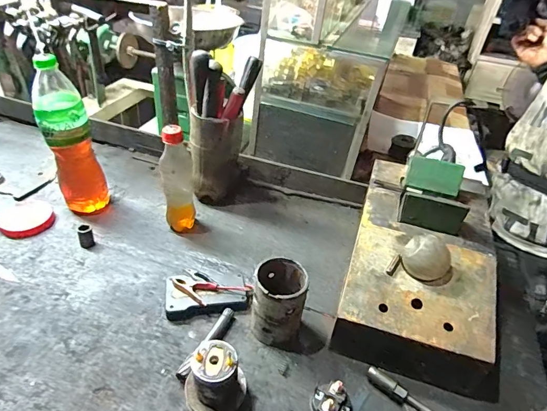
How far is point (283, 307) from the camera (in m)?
0.486
